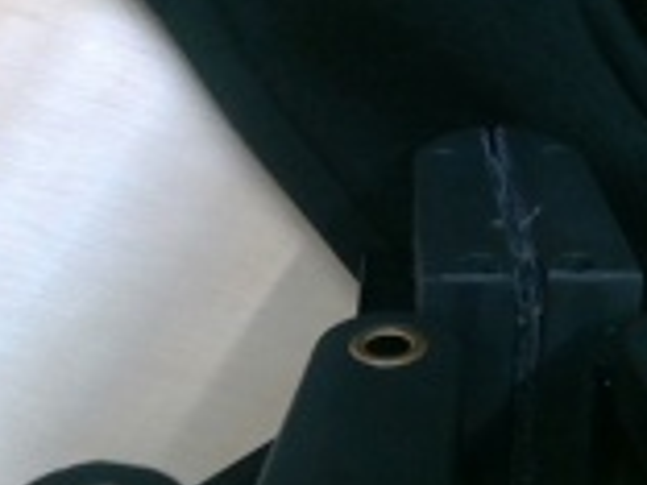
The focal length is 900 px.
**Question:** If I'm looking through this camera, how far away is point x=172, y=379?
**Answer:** 0.115 meters

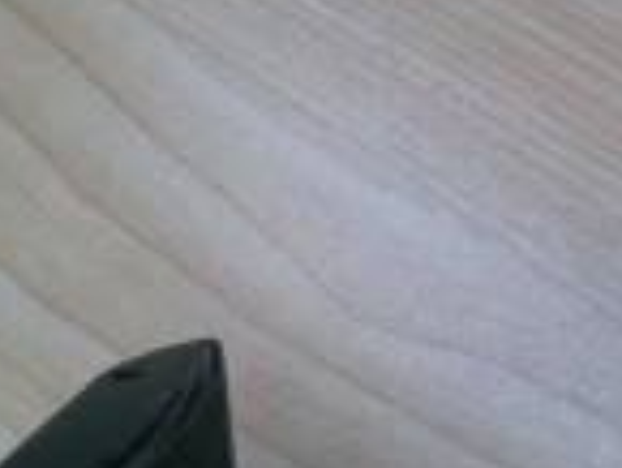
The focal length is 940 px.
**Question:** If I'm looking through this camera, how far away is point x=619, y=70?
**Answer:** 0.130 meters

